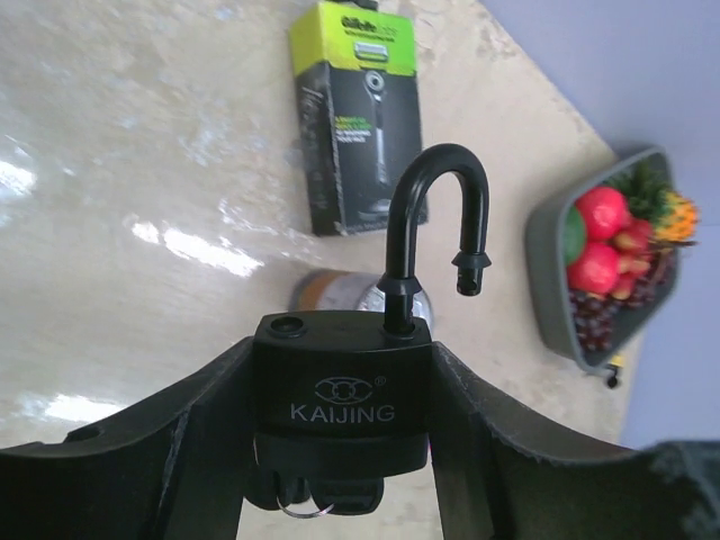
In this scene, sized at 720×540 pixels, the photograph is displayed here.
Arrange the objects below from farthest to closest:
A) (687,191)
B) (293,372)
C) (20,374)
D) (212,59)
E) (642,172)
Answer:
(687,191)
(642,172)
(212,59)
(20,374)
(293,372)

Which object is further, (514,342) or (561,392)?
(561,392)

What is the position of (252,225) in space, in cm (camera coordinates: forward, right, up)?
(36.7, -9.6, 4.0)

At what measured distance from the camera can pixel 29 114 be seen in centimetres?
27.7

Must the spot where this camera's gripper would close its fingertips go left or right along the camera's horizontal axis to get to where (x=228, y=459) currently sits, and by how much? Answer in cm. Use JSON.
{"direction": "left", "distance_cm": 2.5}

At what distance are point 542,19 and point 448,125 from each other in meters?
0.18

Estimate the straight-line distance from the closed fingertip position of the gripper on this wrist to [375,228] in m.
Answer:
0.24

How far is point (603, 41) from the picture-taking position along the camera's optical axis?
0.52 metres

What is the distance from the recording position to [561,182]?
2.062 feet

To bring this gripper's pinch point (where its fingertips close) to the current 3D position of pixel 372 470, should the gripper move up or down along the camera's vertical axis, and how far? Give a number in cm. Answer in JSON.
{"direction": "down", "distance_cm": 3.1}

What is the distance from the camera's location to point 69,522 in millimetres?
53

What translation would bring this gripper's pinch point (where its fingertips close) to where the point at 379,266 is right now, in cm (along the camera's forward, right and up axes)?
(29.9, 2.1, 3.2)

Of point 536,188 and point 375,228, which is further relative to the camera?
point 536,188

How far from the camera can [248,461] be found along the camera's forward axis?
0.12 meters

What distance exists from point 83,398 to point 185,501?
0.928 feet

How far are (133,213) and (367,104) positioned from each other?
0.20 meters

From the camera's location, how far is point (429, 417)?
12.9 cm

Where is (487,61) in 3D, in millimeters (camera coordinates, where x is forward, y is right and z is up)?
(523, 145, 255)

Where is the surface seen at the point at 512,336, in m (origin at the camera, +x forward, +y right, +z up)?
(0.583, 0.193, -0.084)

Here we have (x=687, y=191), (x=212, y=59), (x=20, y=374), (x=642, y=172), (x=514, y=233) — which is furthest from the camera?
(x=687, y=191)

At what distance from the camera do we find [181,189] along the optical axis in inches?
13.10

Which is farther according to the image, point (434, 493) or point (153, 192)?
point (434, 493)

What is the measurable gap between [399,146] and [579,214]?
29.8cm

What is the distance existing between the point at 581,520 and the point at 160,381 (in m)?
0.34

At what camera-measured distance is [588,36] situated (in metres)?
0.52

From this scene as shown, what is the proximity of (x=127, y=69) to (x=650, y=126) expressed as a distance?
2.209ft

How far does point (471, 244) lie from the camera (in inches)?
5.63
